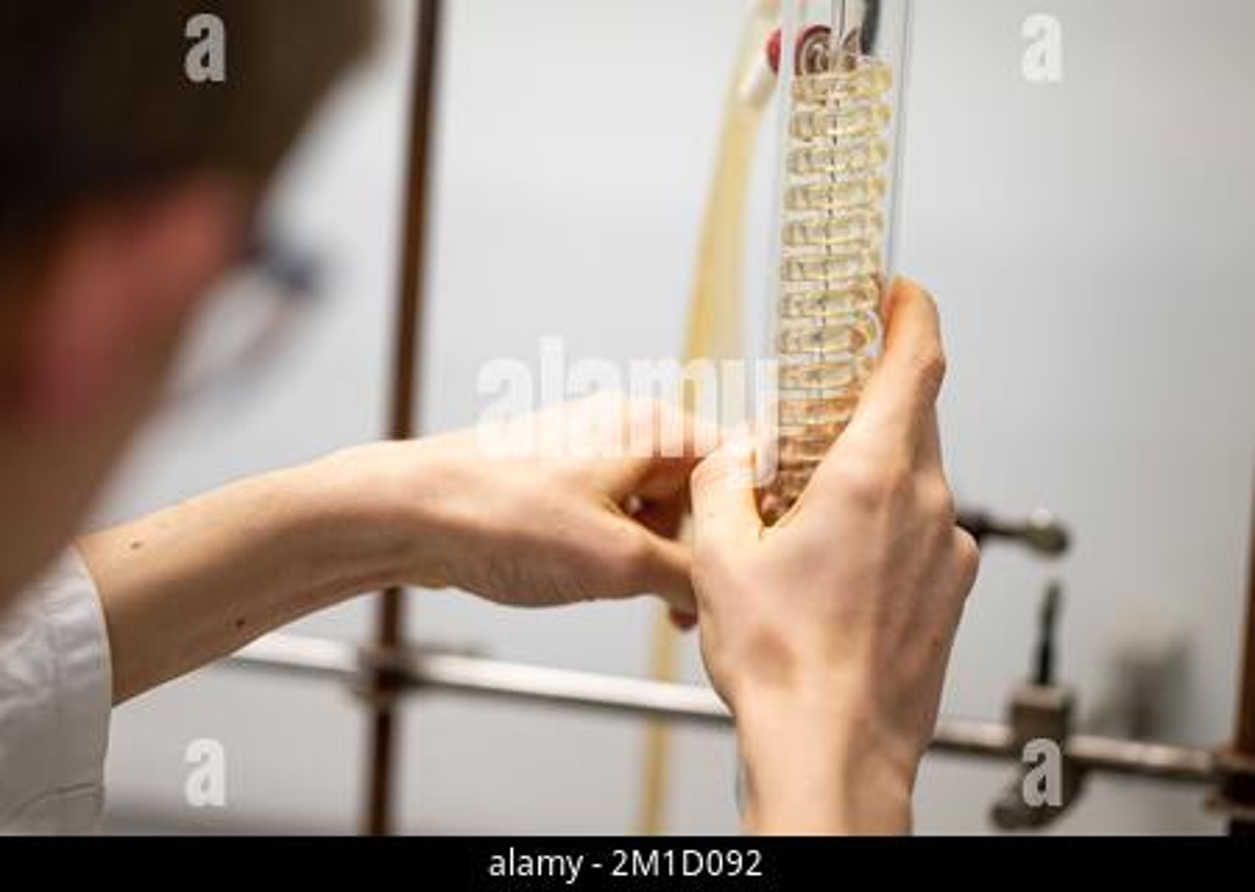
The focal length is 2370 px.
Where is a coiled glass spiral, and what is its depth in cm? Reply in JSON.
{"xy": [832, 257], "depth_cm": 72.7}
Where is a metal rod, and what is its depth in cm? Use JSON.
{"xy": [673, 703], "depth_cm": 111.4}
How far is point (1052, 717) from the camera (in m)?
1.04
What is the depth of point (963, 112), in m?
1.06
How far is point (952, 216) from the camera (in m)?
1.08
